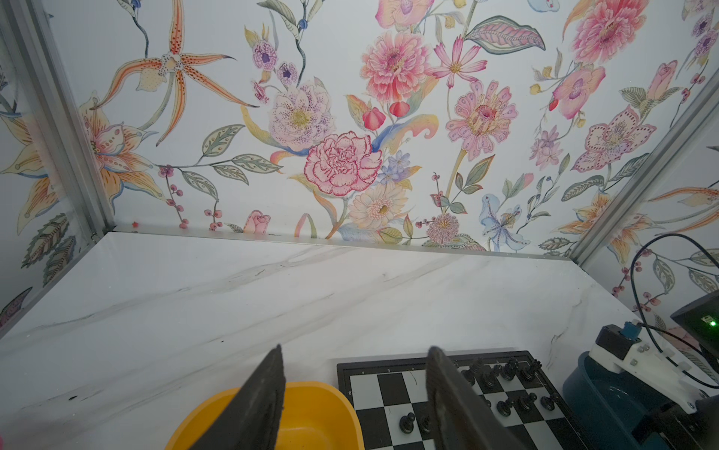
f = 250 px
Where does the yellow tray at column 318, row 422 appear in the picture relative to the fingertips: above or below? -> Below.
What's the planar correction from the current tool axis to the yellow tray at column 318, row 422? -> Left 3.9 cm, down 22.6 cm.
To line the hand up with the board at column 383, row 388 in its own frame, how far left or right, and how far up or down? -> Right 3.7 cm, down 23.2 cm.
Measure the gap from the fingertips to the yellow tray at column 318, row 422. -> About 24.8 cm.
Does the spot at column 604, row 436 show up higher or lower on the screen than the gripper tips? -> Lower.
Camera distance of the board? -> About 31.6 cm.
